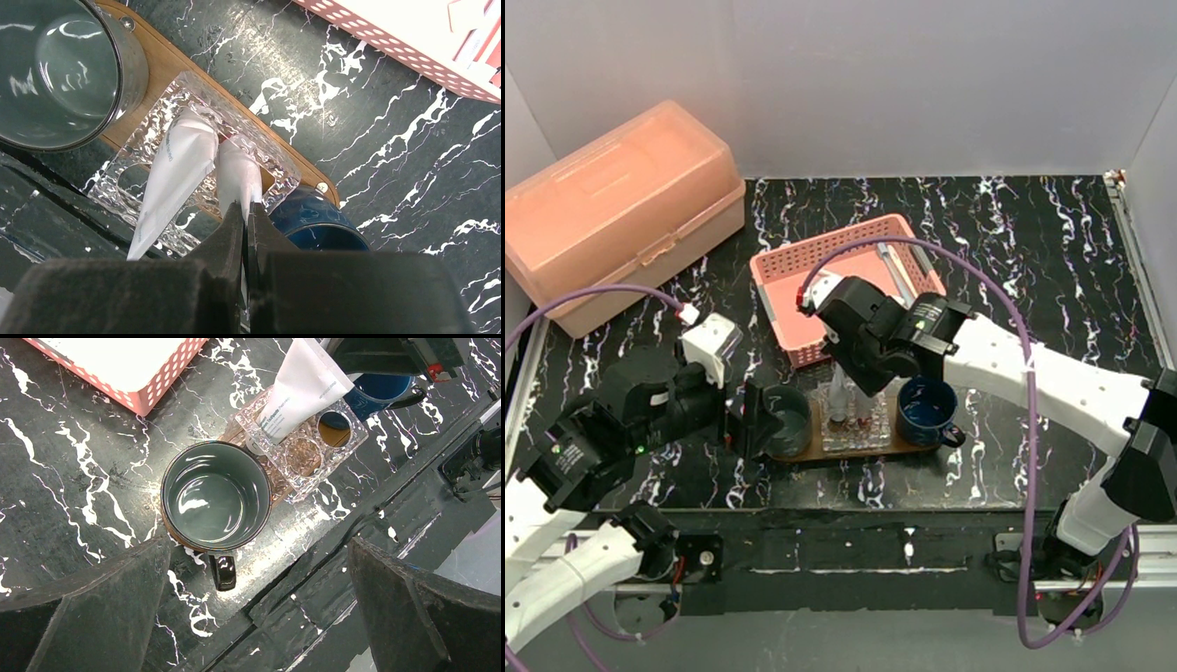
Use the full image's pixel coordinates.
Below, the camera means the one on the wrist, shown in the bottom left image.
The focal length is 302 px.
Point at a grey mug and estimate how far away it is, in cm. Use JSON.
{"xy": [215, 496], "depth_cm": 32.3}
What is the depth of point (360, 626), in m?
0.384
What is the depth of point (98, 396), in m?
0.336
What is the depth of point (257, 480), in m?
0.267
